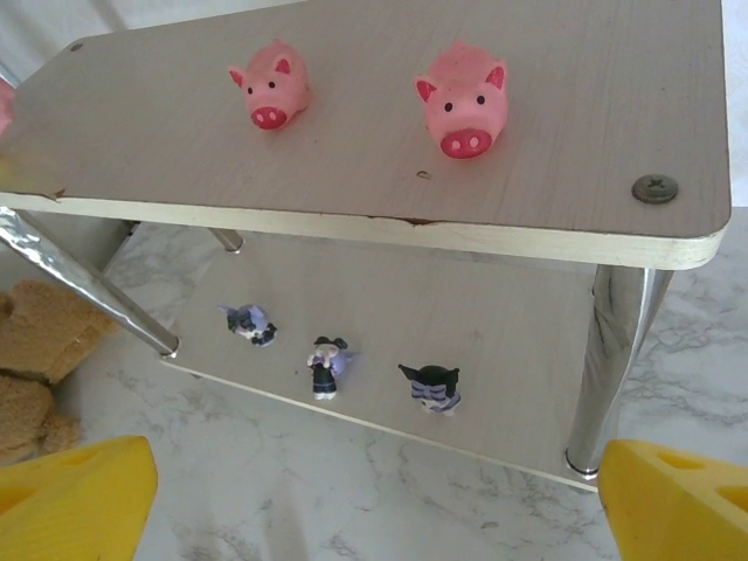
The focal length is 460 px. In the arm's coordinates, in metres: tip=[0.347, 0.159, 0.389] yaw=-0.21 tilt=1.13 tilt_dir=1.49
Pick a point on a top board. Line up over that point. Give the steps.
Top board: at (133, 127)
Going straight down, the gripper lands at: (403, 493)
Error right in the image ≈ -0.161 m
Error up in the image ≈ 0.218 m
Image right, in the arm's axes = (cos(yaw), sin(yaw)) = (cos(-0.21), sin(-0.21)) = (0.978, -0.208)
Image up, in the arm's axes = (-sin(yaw), cos(yaw)) = (0.208, 0.978)
Move = error right × image right + error up × image up = -0.161 × (0.978, -0.208) + 0.218 × (0.208, 0.978) = (-0.112, 0.247) m
Goal = tip + move = (0.347, 0.159) + (-0.112, 0.247) = (0.235, 0.406) m
Length of the move = √((-0.112)² + 0.247²) = 0.271 m
Lined up before the move (within 0.02 m)? 0.271 ≥ 0.02, so no
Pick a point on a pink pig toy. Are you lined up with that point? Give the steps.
Pink pig toy: at (463, 88)
Going straight down, the gripper lands at: (403, 493)
Error right in the image ≈ 0.032 m
Error up in the image ≈ 0.122 m
Image right, in the arm's axes = (cos(yaw), sin(yaw)) = (cos(-0.21), sin(-0.21)) = (0.978, -0.208)
Image up, in the arm's axes = (-sin(yaw), cos(yaw)) = (0.208, 0.978)
Move = error right × image right + error up × image up = 0.032 × (0.978, -0.208) + 0.122 × (0.208, 0.978) = (0.057, 0.113) m
Goal = tip + move = (0.347, 0.159) + (0.057, 0.113) = (0.404, 0.272) m
Length of the move = √(0.057² + 0.113²) = 0.127 m
Lined up (within 0.02 m)? 0.127 ≥ 0.02, so no
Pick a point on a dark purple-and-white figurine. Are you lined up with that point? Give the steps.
Dark purple-and-white figurine: at (331, 357)
Going straight down, the gripper lands at: (403, 493)
Error right in the image ≈ -0.122 m
Error up in the image ≈ 0.194 m
Image right, in the arm's axes = (cos(yaw), sin(yaw)) = (cos(-0.21), sin(-0.21)) = (0.978, -0.208)
Image up, in the arm's axes = (-sin(yaw), cos(yaw)) = (0.208, 0.978)
Move = error right × image right + error up × image up = -0.122 × (0.978, -0.208) + 0.194 × (0.208, 0.978) = (-0.079, 0.215) m
Goal = tip + move = (0.347, 0.159) + (-0.079, 0.215) = (0.268, 0.374) m
Length of the move = √((-0.079)² + 0.215²) = 0.229 m
Lined up (within 0.02 m)? 0.229 ≥ 0.02, so no
